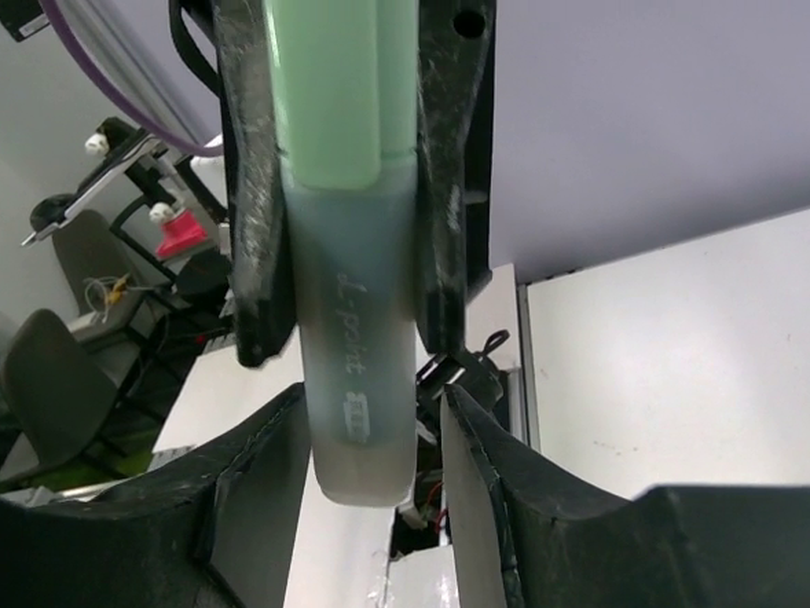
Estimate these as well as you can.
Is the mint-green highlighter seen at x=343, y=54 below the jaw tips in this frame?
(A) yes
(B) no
B
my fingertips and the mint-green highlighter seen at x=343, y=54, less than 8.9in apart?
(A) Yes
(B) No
A
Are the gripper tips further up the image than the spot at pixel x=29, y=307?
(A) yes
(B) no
B
